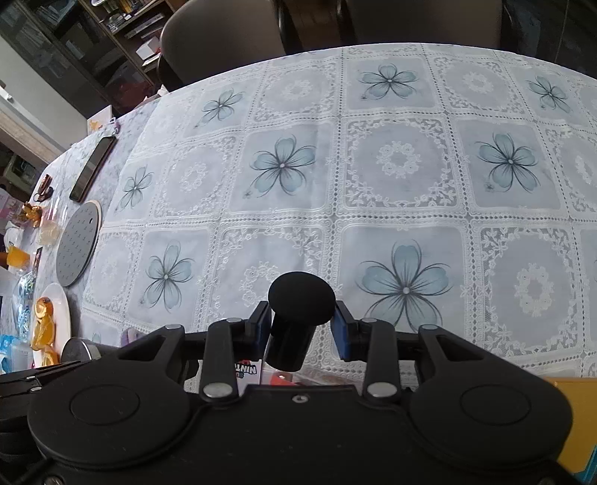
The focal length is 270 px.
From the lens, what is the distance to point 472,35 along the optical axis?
0.572m

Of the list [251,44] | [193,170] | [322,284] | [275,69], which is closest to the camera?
[322,284]

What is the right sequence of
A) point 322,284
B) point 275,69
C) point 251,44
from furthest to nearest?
point 251,44 → point 275,69 → point 322,284

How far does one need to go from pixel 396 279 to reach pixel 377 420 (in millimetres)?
189

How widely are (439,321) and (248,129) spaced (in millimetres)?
316

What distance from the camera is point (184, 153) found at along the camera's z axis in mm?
370

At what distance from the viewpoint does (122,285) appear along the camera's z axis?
0.318m

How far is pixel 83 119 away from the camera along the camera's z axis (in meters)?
1.692

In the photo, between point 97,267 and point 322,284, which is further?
point 97,267

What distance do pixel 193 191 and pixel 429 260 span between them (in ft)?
0.928

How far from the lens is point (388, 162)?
267 mm

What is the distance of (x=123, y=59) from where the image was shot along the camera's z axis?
5.801ft

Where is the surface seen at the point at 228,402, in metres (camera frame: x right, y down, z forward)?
(-0.016, 0.036, 0.054)

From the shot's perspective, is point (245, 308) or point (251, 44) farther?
point (251, 44)

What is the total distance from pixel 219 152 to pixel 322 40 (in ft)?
3.891

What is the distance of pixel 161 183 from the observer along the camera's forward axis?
1.191 feet

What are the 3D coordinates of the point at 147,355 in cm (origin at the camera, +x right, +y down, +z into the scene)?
(-5.0, 3.7, 7.6)

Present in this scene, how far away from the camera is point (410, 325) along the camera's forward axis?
20.7 cm

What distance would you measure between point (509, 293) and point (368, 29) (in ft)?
2.808

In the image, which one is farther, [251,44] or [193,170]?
[251,44]

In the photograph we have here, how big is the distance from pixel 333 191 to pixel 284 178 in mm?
59

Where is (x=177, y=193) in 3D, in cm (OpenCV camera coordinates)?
(-16.4, -6.7, 34.3)

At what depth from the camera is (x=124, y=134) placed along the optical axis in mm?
477
